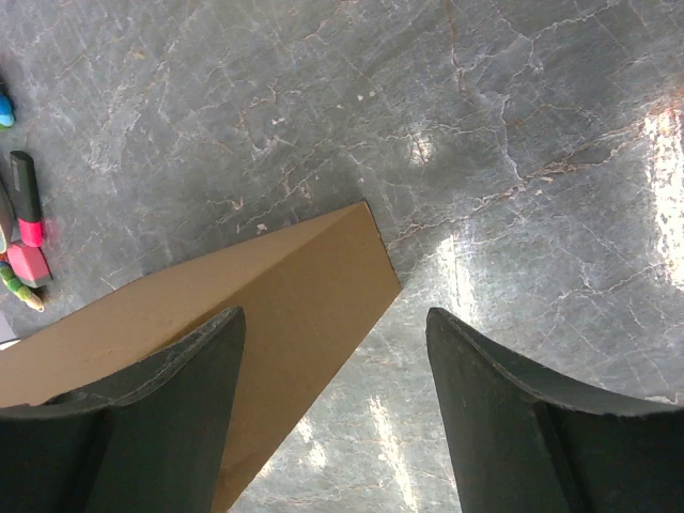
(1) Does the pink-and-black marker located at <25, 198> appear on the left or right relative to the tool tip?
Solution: Hmm, left.
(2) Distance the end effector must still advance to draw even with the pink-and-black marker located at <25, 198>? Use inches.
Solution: Something like 9.7 in.
